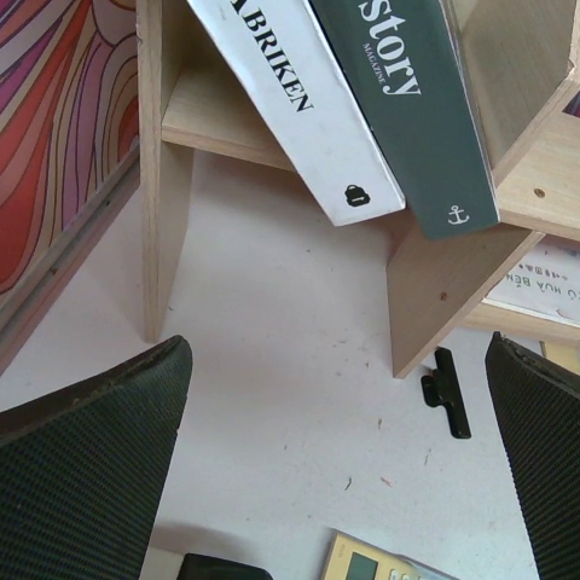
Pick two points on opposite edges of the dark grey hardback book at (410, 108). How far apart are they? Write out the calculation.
True size ≈ 4.1 cm
Edge pixels: (371, 127), (466, 83)
Apparent size = √((466 − 371)² + (127 − 83)²) = 105 px
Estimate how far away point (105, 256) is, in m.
0.476
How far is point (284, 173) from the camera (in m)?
0.628
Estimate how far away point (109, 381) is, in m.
0.103
